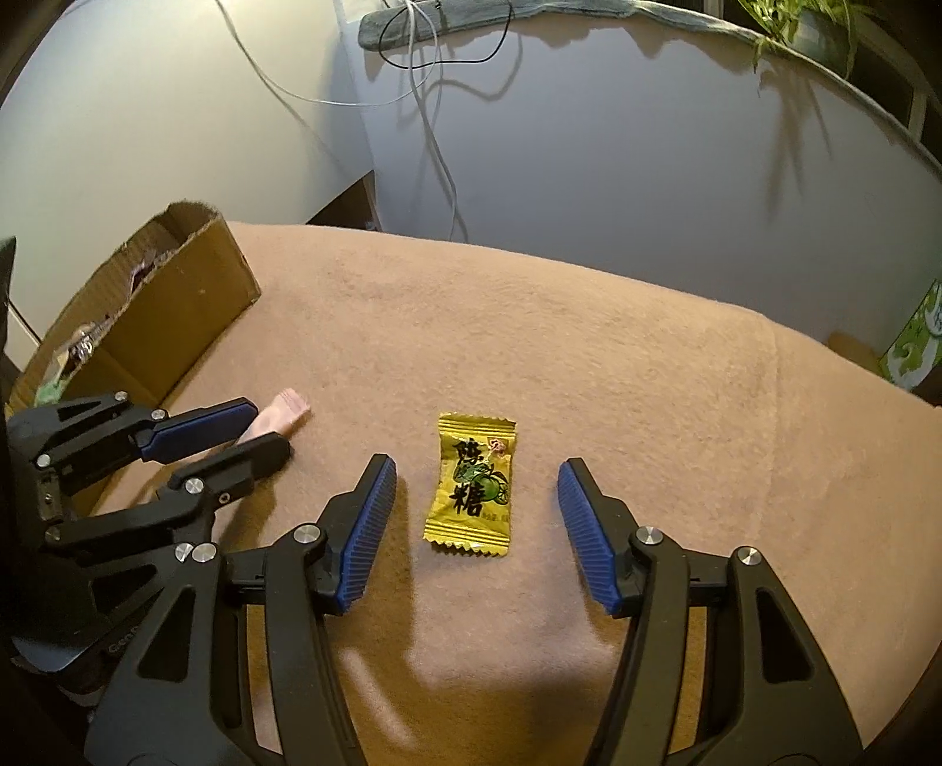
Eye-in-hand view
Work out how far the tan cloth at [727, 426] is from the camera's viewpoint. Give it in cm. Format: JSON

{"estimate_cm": 12.3}

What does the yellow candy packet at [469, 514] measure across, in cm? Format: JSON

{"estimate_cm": 2.4}

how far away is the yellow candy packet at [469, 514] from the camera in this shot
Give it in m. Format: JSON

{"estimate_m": 0.114}

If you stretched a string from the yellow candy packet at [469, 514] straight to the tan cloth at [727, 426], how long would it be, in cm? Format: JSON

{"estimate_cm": 11.0}

